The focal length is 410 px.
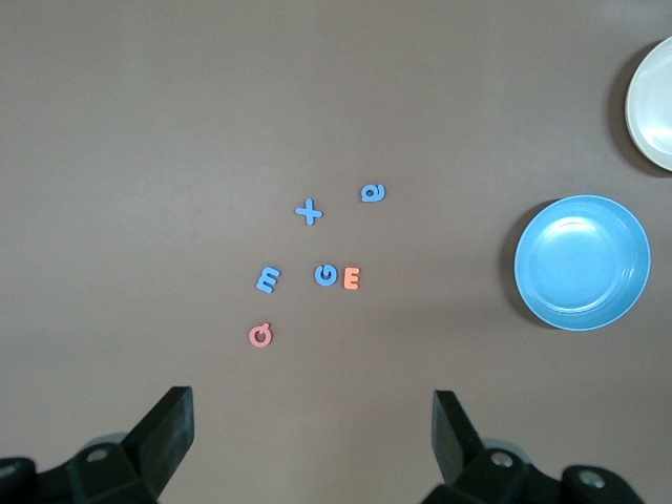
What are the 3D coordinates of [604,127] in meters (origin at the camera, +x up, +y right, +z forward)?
(0.191, 0.392, 0.596)

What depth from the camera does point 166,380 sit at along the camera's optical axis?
627 mm

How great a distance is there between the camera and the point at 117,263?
612 mm

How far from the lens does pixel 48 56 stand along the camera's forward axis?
588 millimetres

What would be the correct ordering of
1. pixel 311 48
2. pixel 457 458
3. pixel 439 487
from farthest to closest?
1. pixel 311 48
2. pixel 457 458
3. pixel 439 487

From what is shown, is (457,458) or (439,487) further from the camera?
(457,458)

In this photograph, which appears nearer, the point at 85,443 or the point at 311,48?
the point at 311,48

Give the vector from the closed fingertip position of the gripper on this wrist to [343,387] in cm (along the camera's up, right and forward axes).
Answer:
(-14.1, 1.7, 46.4)

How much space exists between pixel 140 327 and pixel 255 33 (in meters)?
0.471

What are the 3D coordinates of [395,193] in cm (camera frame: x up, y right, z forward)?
(9.3, 8.3, 60.4)

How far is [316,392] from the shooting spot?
0.629 metres

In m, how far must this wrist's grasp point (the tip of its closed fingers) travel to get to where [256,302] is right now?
0.468

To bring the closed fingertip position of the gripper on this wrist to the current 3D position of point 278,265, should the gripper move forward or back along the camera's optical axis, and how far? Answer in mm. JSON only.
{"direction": "forward", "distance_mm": 449}

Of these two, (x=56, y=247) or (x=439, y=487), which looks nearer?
(x=439, y=487)

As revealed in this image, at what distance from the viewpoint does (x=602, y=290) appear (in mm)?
610

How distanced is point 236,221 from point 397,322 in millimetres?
286

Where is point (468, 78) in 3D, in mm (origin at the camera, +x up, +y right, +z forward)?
(260, 189, 590)

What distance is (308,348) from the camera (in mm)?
623

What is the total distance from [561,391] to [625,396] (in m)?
0.101

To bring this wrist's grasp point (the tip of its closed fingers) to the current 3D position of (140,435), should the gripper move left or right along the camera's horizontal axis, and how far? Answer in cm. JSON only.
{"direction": "left", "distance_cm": 4.7}

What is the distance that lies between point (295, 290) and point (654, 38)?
0.638 metres

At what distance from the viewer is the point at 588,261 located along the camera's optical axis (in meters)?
0.608

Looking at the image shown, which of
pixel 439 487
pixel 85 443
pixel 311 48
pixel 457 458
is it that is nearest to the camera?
pixel 439 487

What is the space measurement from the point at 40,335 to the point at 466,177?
0.691m

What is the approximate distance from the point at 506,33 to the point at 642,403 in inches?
23.68

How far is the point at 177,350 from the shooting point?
62.3 cm

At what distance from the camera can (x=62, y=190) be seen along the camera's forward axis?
1.978 feet
